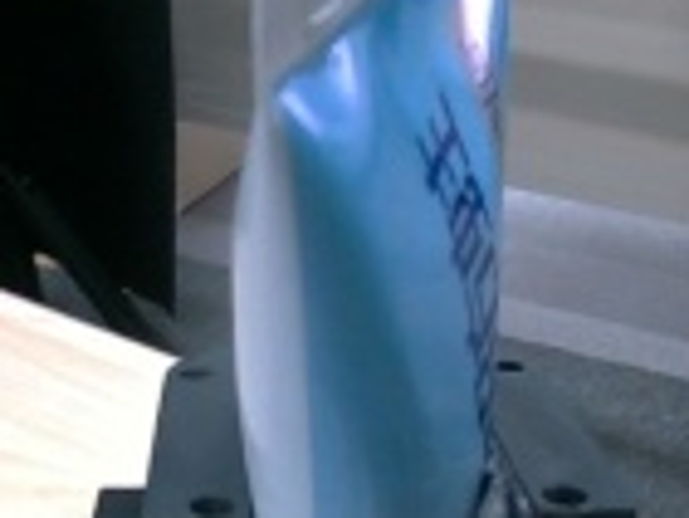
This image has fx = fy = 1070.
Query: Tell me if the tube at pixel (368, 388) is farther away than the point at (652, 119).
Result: no
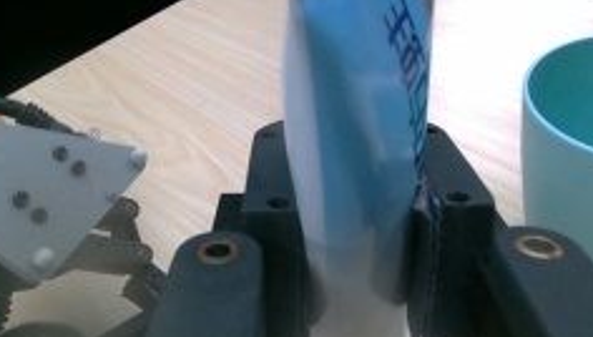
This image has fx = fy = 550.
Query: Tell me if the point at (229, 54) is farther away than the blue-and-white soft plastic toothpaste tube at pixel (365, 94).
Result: yes
